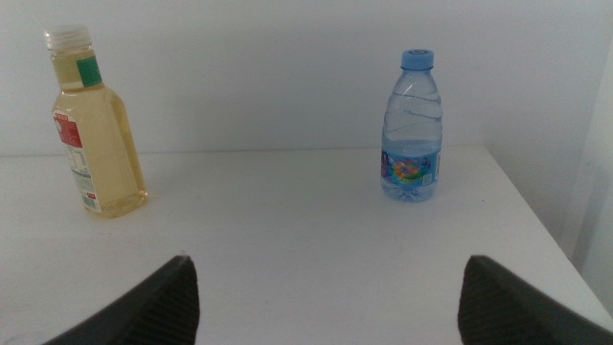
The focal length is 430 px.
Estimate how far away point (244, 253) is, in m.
0.429
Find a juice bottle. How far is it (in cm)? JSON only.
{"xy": [94, 128], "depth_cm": 45.0}
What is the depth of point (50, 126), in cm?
67.1
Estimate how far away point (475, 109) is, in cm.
60.9
